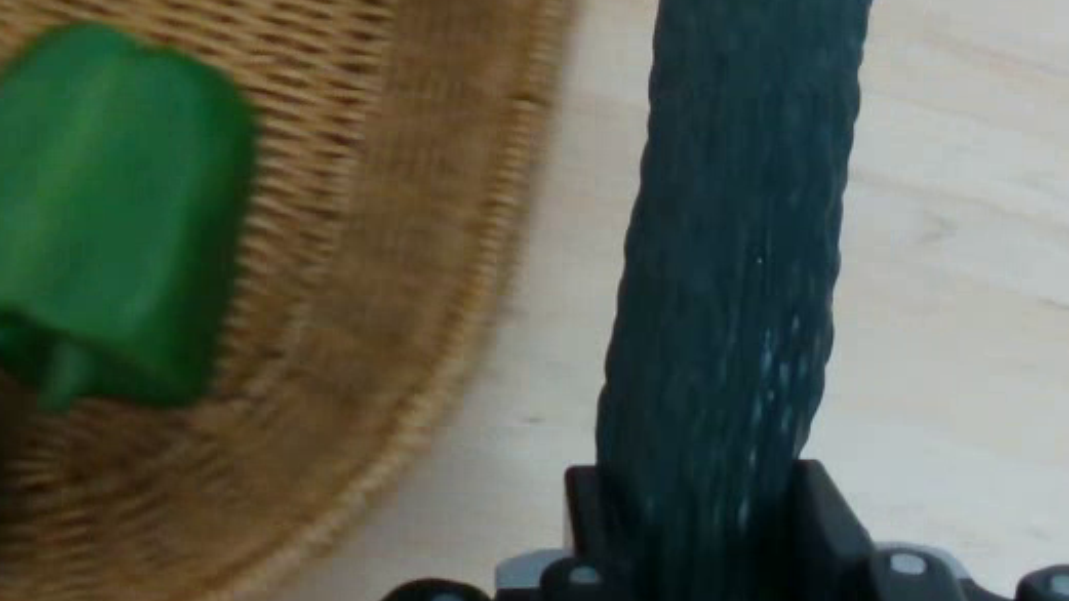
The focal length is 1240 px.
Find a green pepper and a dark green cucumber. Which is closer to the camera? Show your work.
Green pepper: at (93, 177), depth ~ 27.8 cm
Dark green cucumber: at (723, 341), depth ~ 17.9 cm
Comparison: 17.9 < 27.8
Closer: dark green cucumber
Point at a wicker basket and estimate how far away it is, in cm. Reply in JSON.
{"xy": [394, 39], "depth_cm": 33.9}
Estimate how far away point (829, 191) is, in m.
0.18
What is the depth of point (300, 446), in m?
0.31
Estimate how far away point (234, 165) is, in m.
0.30
